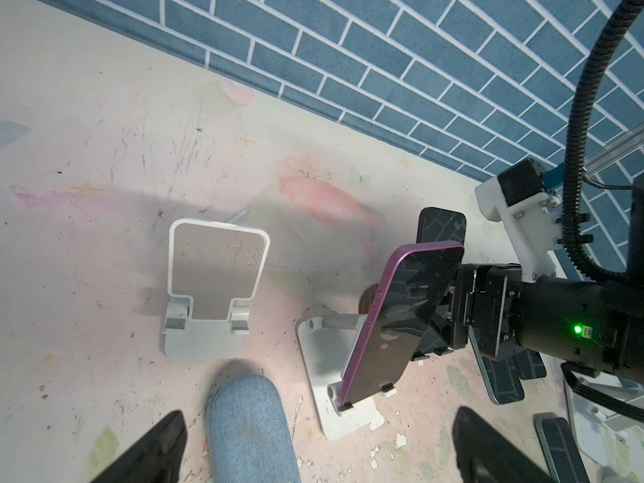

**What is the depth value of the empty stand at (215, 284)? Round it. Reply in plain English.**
Seen from the camera, the empty stand at (215, 284) lies at a depth of 0.21 m.

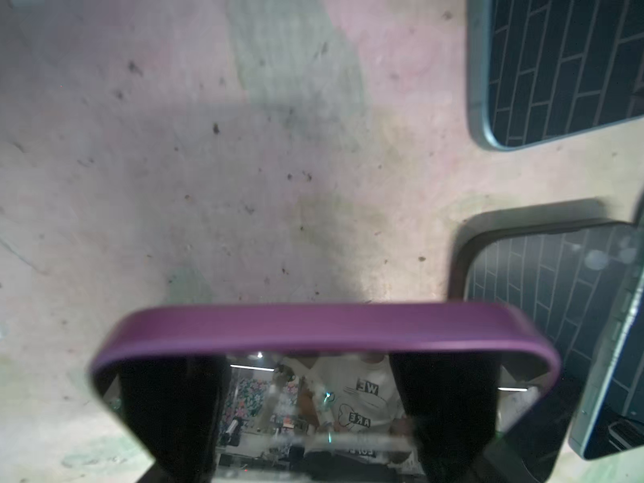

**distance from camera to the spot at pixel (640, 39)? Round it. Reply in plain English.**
From the look of it, the spot at pixel (640, 39) is 0.09 m from the camera.

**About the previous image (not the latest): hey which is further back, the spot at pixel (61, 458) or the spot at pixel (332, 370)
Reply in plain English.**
Of the spot at pixel (61, 458) and the spot at pixel (332, 370), the one with the larger depth is the spot at pixel (332, 370).

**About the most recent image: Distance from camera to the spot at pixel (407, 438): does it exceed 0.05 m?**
Yes.

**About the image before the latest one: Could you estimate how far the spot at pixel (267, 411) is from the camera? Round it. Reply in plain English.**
The spot at pixel (267, 411) is at a depth of 0.21 m.

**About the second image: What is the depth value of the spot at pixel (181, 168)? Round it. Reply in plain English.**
The spot at pixel (181, 168) lies at roughly 0.08 m from the camera.

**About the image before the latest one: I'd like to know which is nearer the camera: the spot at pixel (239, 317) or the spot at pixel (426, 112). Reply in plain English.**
Of the two, the spot at pixel (239, 317) and the spot at pixel (426, 112), the one nearest the camera is the spot at pixel (239, 317).

